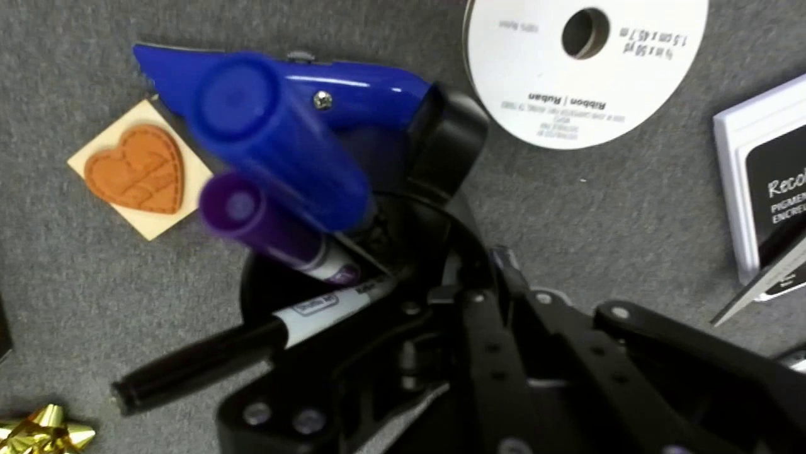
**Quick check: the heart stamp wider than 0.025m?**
yes

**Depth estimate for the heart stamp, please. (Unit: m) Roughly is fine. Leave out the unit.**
0.22

